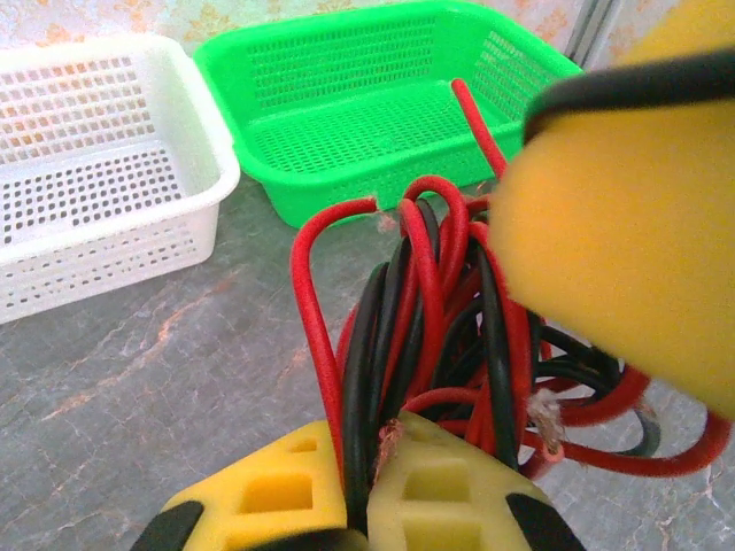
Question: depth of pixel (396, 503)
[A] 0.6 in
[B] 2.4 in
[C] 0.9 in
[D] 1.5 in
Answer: B

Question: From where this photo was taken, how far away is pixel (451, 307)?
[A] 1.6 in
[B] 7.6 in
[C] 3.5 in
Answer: C

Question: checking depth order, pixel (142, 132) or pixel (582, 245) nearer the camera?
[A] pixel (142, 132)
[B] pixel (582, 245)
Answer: B

